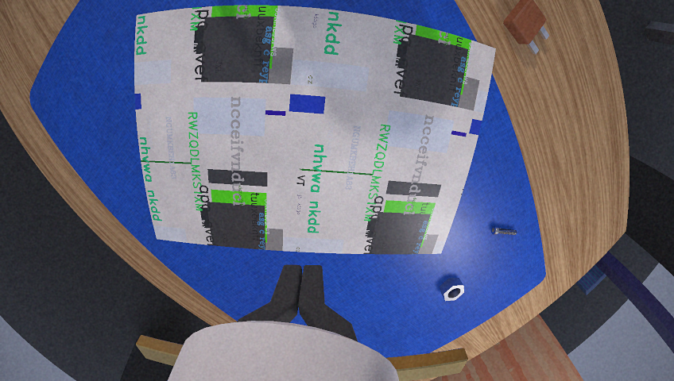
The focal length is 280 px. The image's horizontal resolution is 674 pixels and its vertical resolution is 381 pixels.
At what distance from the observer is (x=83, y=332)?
1366mm

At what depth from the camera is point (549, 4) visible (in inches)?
6.76

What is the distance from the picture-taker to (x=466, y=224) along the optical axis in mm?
267

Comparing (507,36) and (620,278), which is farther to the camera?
(620,278)

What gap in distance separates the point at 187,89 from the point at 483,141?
0.835ft

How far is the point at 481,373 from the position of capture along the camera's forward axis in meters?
0.724

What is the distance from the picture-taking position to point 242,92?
0.631 feet

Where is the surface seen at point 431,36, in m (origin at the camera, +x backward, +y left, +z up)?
(-0.185, -0.073, 0.118)

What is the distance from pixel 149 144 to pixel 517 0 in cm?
34.7

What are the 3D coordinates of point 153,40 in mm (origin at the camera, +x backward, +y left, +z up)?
(-163, 143, 117)

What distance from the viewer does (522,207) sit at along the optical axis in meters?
0.267

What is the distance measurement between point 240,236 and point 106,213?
15.7 cm

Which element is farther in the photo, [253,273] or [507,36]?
[253,273]

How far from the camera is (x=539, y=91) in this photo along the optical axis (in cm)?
21.2

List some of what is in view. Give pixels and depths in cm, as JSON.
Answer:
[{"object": "charger", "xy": [526, 24], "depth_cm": 16.8}, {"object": "nut", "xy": [451, 285], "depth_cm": 29.0}, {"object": "bolt", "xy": [502, 231], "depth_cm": 26.9}]

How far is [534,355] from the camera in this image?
63.8cm

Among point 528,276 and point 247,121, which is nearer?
point 247,121

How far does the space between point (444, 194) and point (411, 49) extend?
13.3 centimetres
